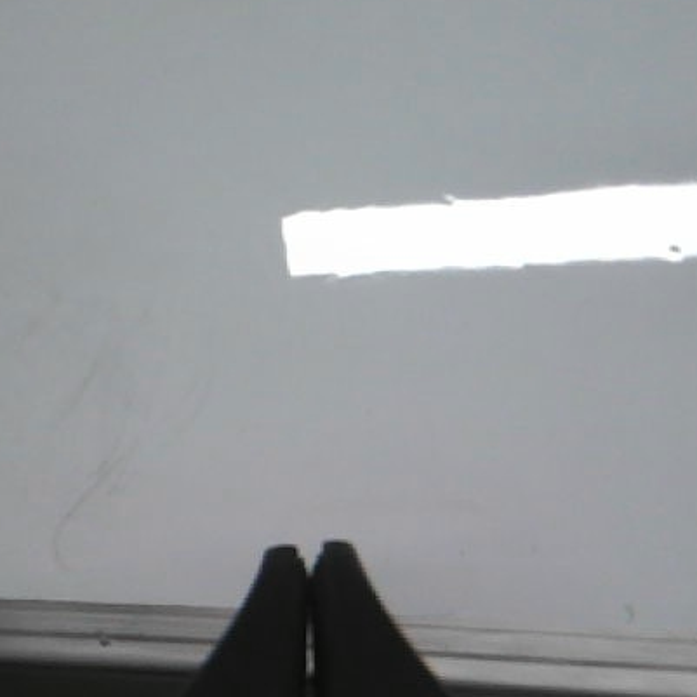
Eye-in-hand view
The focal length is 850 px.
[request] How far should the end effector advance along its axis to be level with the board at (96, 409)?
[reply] Around 18.0 centimetres
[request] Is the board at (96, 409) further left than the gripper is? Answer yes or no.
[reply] Yes
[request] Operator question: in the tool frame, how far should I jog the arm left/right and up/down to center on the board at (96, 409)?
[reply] Left 7.5 centimetres / down 4.7 centimetres
